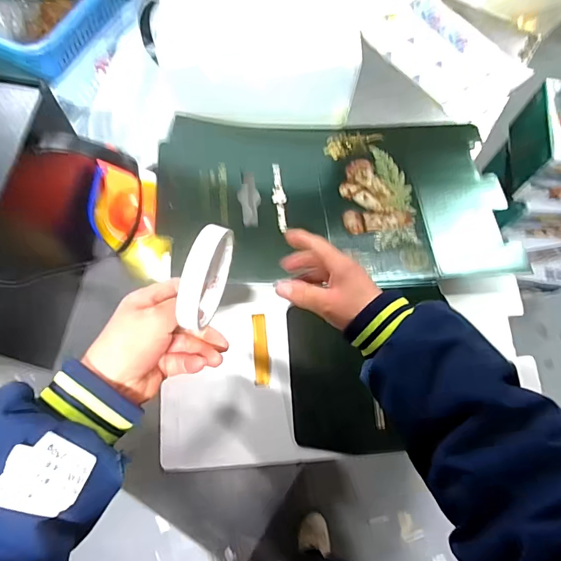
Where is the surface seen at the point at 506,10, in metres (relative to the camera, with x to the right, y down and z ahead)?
(0.433, -0.514, 0.811)

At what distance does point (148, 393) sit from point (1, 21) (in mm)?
710

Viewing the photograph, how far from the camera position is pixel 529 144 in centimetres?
96.3

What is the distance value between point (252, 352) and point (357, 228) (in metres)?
0.251

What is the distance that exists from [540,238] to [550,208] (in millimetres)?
144

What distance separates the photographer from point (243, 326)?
1.843 ft

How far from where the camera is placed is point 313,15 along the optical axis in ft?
2.047

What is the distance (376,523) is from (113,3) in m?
1.407

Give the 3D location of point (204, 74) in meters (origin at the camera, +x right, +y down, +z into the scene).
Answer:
(-0.119, -0.318, 0.639)

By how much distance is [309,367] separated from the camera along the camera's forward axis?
0.543m

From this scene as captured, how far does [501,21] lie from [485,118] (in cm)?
23.6

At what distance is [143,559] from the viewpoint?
107.8cm

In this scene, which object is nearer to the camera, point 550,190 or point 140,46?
point 140,46

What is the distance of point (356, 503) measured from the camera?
116.7 cm

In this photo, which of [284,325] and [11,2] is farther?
[11,2]

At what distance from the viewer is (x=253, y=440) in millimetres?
513

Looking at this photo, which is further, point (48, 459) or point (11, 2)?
point (11, 2)

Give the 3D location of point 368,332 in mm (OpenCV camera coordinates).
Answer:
(80, 49, 365)

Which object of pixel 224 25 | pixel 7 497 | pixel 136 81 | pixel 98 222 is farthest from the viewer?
pixel 136 81

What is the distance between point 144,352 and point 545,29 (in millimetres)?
1022

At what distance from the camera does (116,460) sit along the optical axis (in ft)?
0.805

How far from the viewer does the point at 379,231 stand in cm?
62.3

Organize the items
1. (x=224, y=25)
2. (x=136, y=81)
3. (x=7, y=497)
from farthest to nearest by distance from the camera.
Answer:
(x=136, y=81) → (x=224, y=25) → (x=7, y=497)
